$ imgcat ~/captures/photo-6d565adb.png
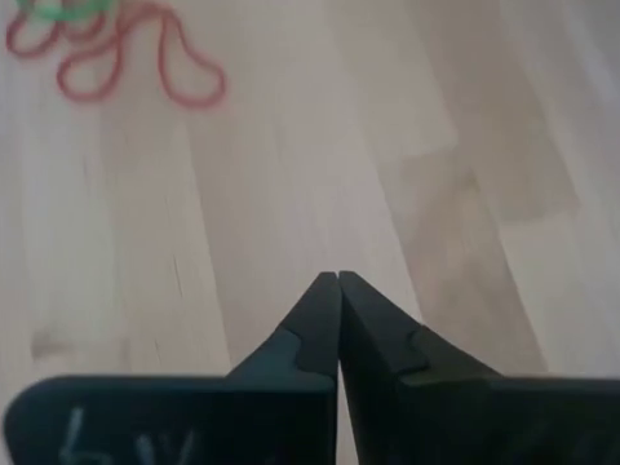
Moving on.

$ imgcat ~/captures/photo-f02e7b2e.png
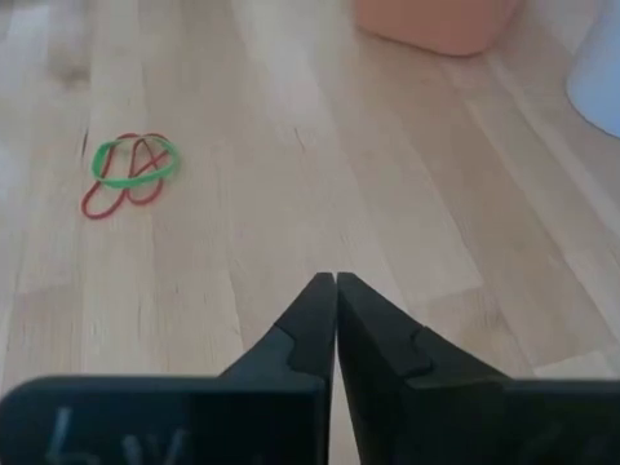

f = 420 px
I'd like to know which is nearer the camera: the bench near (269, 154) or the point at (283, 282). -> Going with the point at (283, 282).
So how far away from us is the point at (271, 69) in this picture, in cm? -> About 34.9 centimetres.
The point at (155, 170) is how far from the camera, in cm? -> About 30.4 centimetres.
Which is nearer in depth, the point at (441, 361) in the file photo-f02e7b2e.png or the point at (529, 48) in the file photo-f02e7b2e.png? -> Pretty sure it's the point at (441, 361) in the file photo-f02e7b2e.png.
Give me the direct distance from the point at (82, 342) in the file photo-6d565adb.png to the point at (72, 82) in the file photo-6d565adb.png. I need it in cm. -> The distance is about 14.8 centimetres.
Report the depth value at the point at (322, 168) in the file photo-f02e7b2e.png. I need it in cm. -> It's about 29.0 centimetres away.
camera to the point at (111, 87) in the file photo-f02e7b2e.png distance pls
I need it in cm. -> 35.8 centimetres, roughly.
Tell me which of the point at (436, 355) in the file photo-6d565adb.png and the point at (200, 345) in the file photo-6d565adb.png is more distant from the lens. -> The point at (200, 345) in the file photo-6d565adb.png lies farther out.
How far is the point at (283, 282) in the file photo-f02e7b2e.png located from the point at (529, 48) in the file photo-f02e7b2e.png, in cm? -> approx 26.8 centimetres
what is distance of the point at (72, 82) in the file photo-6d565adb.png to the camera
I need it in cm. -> Roughly 23.5 centimetres from the viewpoint.
